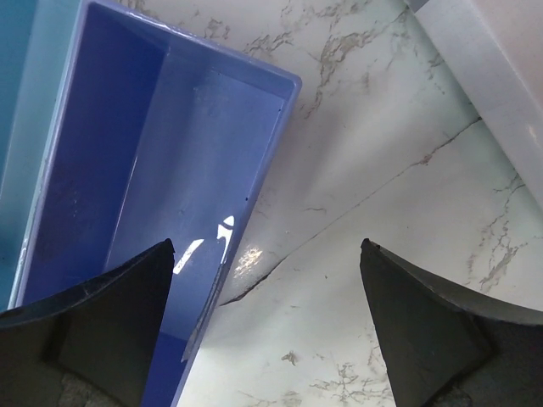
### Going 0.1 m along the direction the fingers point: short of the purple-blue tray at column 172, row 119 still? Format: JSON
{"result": false}

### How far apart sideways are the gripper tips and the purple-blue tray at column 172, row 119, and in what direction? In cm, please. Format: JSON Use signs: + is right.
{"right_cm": -5.1}

